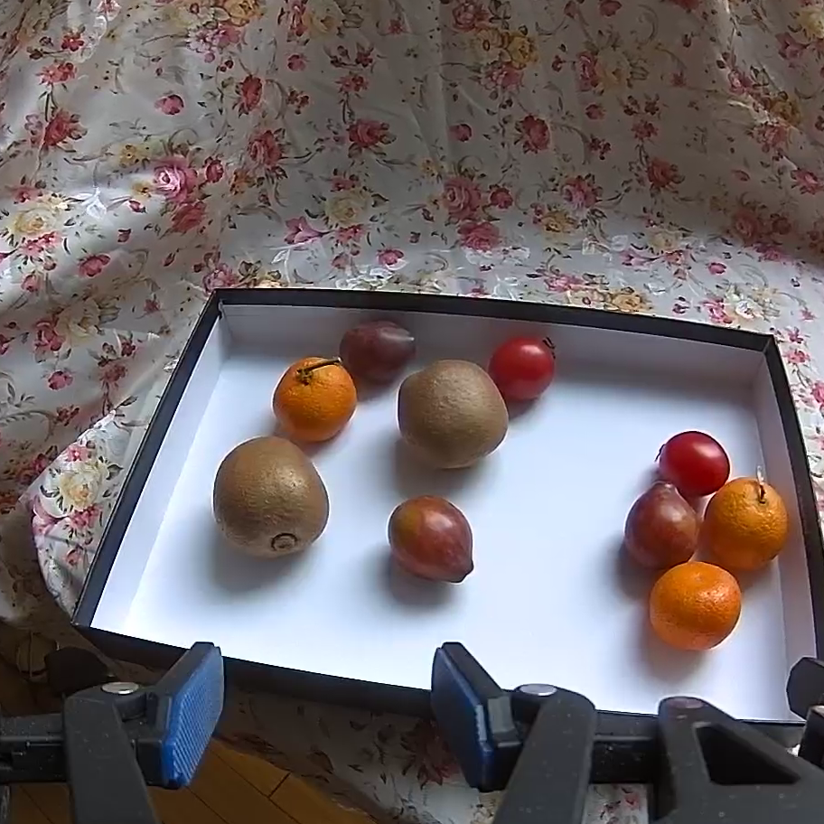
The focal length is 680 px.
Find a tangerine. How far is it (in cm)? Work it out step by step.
Position in the image: (313, 402)
Endpoints: (314, 357), (314, 441)
Size in pixels = 441 - 357 = 84 px
Physical size ~ 4.3 cm
Depth = focal length * physical size / size in pixels = 680 * 4.3 / 84 = 34.8 cm
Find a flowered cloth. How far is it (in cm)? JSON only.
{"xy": [669, 113], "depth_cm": 38.9}
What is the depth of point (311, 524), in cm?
29.8
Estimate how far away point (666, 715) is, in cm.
8.8
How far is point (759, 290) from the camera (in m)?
0.382
